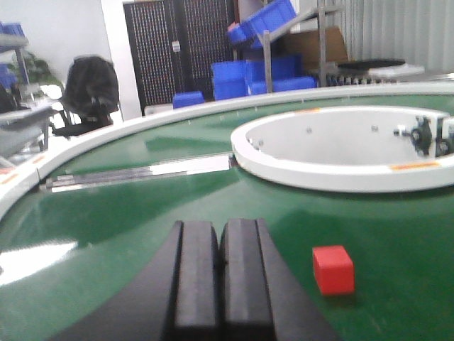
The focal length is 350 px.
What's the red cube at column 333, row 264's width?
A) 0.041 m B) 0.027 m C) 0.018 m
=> A
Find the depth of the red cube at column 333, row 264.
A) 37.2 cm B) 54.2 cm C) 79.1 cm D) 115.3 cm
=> A
